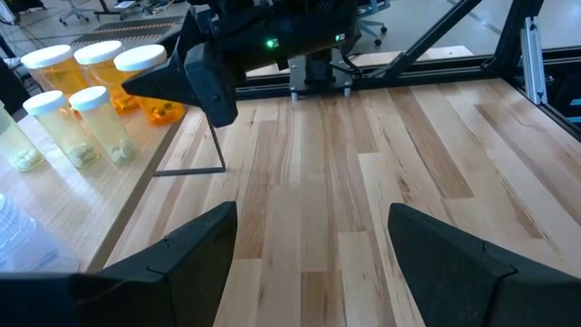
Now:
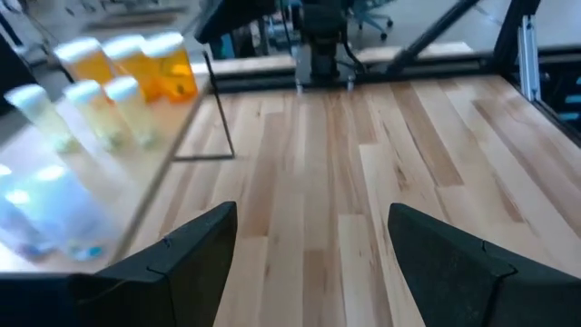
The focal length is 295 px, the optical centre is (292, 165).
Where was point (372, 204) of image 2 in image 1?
[375, 220]
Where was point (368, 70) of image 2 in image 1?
[365, 75]
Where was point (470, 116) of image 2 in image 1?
[474, 121]
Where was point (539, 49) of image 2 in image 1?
[543, 51]
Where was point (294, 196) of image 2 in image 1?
[290, 212]
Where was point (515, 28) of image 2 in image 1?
[517, 30]
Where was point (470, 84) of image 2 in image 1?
[472, 88]
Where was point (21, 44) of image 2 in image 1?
[13, 55]
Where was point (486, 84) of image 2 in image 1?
[488, 88]
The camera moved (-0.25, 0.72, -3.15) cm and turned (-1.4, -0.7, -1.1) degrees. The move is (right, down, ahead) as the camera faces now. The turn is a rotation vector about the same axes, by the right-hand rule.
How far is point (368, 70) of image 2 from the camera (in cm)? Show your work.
In image 1: (365, 75)
Lens distortion: small
With the camera's turn undone = (365, 75) rotated by (1.4, 0.7, 1.1) degrees = (371, 68)
Disparity in x = 371 − 368 = 3 px, too small to triangulate
Estimated depth ≈ 61.2 cm
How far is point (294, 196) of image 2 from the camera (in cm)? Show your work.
In image 1: (290, 212)
Lens distortion: small
With the camera's turn undone = (290, 212) rotated by (1.4, 0.7, 1.1) degrees = (293, 205)
Disparity in y = 205 − 196 = 9 px, too small to triangulate
Estimated depth ≈ 41.0 cm
